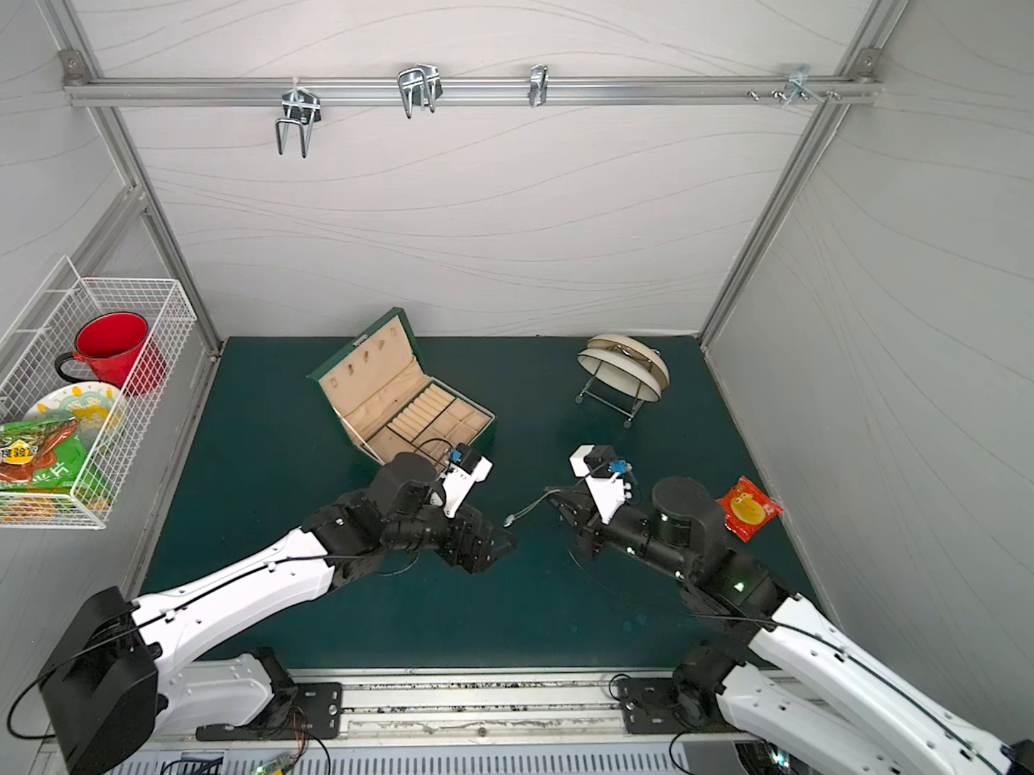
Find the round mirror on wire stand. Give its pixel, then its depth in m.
(627, 374), 0.945 m
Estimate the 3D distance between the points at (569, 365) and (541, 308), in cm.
19.7
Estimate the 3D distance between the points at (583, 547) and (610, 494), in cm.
7.7
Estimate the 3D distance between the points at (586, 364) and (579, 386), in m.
0.050
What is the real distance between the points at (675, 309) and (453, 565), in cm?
87.9
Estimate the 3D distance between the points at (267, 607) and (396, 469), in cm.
18.9
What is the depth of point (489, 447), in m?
1.059
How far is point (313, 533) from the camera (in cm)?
56.1
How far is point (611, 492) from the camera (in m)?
0.627
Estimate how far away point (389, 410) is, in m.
1.030
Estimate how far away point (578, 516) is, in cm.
67.2
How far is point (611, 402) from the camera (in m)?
1.087
